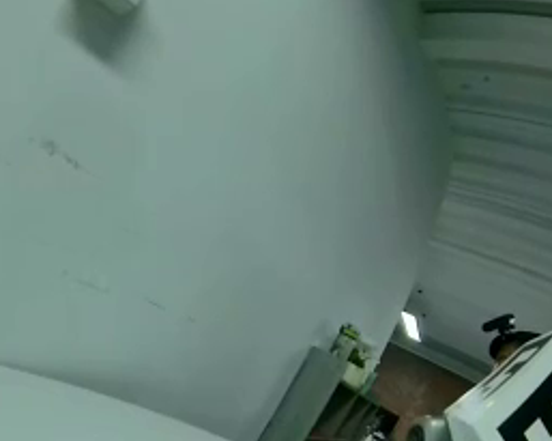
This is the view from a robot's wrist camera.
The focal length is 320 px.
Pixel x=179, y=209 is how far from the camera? 557 mm
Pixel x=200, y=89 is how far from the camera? 573 mm
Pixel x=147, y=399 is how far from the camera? 538 mm
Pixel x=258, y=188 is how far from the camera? 724 mm
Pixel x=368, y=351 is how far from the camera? 1206 mm
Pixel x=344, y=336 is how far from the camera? 1108 mm
